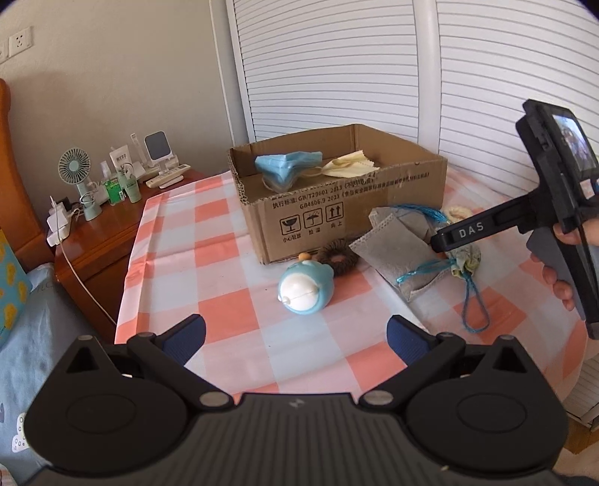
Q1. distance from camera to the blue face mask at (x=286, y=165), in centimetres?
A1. about 35.4 centimetres

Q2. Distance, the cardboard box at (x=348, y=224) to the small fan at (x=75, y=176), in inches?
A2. about 28.4 inches

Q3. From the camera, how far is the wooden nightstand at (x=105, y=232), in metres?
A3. about 0.542 metres

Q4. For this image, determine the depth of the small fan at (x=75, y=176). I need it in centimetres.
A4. about 55.9 centimetres

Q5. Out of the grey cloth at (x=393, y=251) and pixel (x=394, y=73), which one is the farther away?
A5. pixel (x=394, y=73)

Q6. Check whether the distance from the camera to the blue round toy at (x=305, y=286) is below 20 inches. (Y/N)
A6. Y

